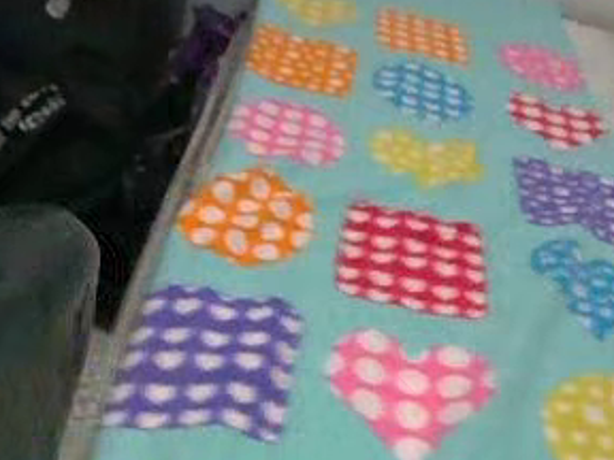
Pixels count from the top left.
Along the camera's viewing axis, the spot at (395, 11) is 49 inches out.
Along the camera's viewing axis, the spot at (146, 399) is 23 inches out.
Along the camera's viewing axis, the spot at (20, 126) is 47 inches out.
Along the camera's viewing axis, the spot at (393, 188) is 34 inches out.
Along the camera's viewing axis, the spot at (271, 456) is 22 inches out.
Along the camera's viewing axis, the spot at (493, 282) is 31 inches out.
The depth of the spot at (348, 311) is 28 inches.
